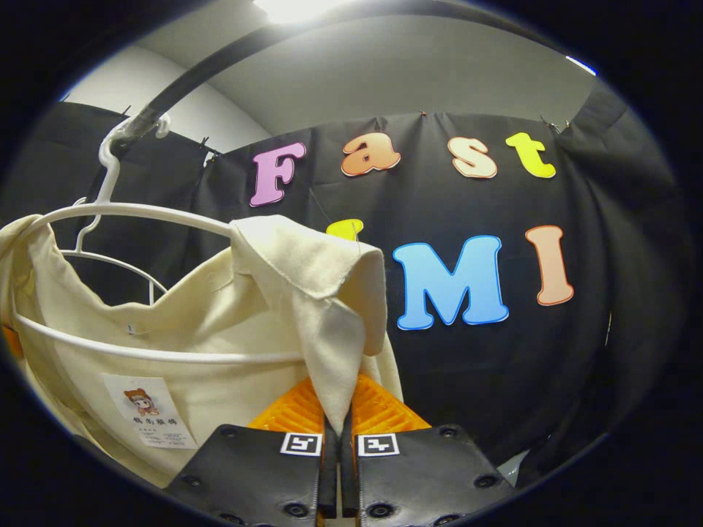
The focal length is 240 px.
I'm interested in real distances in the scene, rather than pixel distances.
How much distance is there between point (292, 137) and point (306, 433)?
117.3 cm

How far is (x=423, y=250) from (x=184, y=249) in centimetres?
106.5

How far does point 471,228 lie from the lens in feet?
2.320

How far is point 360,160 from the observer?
83.8 centimetres

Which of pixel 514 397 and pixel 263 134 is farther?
pixel 263 134

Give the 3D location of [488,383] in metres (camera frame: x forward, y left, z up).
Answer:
(0.611, -0.488, -0.470)

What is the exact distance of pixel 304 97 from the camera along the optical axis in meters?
1.725

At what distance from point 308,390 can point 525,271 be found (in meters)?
0.821

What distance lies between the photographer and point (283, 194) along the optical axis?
88.8cm

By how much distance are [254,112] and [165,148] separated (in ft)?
4.658

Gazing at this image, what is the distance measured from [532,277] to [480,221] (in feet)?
0.949

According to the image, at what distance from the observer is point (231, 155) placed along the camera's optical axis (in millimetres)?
1004

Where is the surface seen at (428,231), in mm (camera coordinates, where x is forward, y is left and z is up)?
(737, -253, 120)

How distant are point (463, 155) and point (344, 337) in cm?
93.7

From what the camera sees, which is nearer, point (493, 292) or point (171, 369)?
point (171, 369)

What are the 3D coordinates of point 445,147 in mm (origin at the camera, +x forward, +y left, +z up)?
(772, -380, 524)

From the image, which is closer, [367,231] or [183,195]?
[367,231]

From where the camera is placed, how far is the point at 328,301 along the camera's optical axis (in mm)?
105

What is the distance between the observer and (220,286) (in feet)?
0.514

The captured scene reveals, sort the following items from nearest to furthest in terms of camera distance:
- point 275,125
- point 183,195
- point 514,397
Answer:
point 514,397
point 183,195
point 275,125

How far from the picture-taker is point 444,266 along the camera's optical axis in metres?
0.709

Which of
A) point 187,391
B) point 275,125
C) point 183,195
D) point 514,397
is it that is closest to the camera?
point 187,391

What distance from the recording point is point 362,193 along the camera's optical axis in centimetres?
81.3
